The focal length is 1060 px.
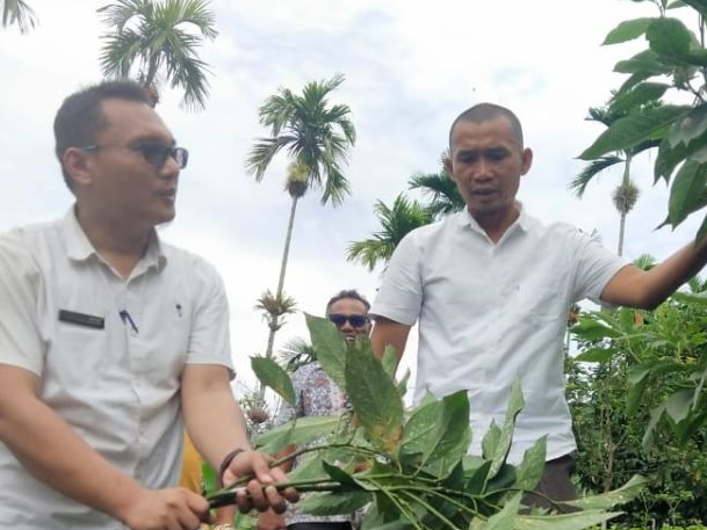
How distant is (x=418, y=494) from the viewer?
5.83ft

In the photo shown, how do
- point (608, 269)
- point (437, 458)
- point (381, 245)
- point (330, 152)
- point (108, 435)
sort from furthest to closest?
1. point (330, 152)
2. point (381, 245)
3. point (608, 269)
4. point (108, 435)
5. point (437, 458)

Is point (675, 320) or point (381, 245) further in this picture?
point (381, 245)

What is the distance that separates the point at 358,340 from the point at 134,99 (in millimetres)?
983

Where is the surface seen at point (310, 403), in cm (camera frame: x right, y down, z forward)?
(-20, 64, 491)

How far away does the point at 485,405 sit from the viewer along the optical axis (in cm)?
280

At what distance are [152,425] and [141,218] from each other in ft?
1.50

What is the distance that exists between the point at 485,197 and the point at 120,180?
1074 millimetres

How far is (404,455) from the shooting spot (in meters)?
1.80

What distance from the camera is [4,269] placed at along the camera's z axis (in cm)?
218

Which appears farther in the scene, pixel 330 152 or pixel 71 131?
pixel 330 152

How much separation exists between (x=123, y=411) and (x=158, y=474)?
0.58 ft

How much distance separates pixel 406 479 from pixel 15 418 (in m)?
0.76

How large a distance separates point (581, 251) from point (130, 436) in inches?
54.8

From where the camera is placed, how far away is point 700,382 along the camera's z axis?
233 centimetres

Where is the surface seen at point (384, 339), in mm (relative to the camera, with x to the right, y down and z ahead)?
(92, 216, 3081)

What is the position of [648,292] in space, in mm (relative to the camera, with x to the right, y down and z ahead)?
(760, 71, 2694)

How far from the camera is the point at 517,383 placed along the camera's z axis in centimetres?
200

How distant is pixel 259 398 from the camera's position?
11.9 m

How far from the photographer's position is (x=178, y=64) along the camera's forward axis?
55.3ft

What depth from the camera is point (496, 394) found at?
281cm

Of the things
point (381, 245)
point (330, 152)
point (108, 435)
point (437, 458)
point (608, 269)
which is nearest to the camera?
point (437, 458)

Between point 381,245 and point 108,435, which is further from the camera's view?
point 381,245
